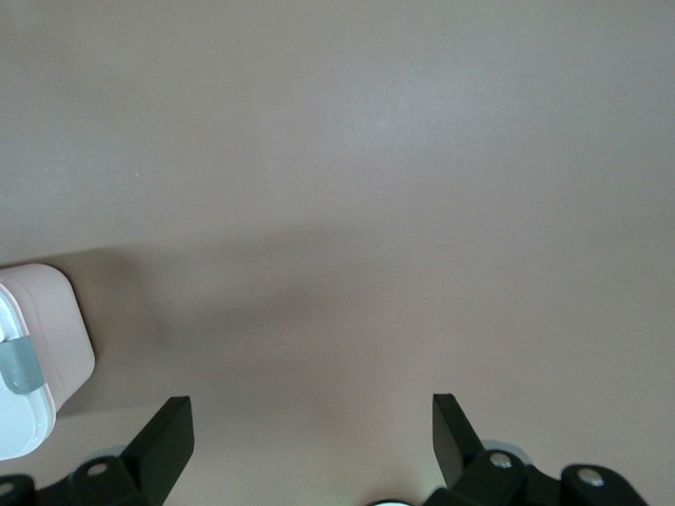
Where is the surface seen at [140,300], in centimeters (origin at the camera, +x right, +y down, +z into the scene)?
(-29.9, 7.0, 61.0)

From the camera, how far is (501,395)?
631 millimetres

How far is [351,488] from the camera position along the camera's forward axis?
675 millimetres

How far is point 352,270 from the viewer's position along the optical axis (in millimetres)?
591

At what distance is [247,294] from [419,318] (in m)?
0.257

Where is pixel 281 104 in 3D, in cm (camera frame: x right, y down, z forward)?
(-7.9, -20.0, 54.4)

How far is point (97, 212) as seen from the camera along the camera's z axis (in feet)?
1.908

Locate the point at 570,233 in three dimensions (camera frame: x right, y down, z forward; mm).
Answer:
(325, -30, 572)

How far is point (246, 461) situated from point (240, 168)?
47.2cm

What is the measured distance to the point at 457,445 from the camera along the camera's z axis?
0.117 metres

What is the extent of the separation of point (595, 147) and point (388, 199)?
28.7 cm

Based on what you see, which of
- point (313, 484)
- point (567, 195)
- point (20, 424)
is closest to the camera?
point (20, 424)

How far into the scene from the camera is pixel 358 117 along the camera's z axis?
0.545 m

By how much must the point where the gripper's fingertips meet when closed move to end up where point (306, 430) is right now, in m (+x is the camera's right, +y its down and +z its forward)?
(-0.043, 0.222, 0.488)

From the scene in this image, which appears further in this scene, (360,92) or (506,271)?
(506,271)

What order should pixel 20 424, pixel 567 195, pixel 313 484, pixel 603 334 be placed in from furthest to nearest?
1. pixel 313 484
2. pixel 603 334
3. pixel 567 195
4. pixel 20 424

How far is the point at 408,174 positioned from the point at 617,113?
0.938ft

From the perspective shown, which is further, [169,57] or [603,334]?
[603,334]

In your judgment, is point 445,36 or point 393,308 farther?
point 393,308

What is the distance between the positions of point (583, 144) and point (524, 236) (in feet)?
0.469

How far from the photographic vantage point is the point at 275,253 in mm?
589

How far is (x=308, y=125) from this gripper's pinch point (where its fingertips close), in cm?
45.1

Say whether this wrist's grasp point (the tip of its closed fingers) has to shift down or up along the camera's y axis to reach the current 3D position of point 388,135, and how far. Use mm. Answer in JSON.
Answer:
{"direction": "up", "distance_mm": 220}

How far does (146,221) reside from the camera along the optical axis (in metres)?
0.583

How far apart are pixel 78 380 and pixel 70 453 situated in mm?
203

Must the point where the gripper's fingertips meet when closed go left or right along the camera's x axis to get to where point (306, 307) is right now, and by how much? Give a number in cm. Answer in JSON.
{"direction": "left", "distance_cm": 3.9}

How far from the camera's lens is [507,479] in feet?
0.318
